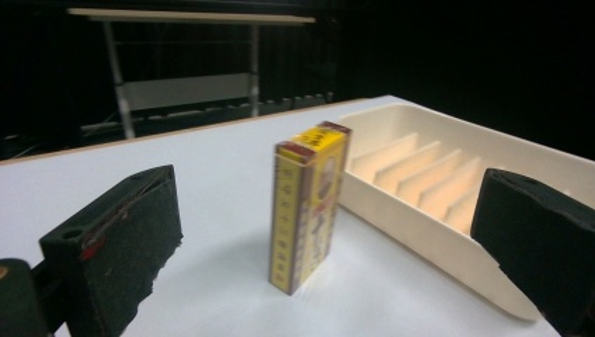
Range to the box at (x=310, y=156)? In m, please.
0.178 m.
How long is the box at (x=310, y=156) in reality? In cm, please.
12.6 cm.
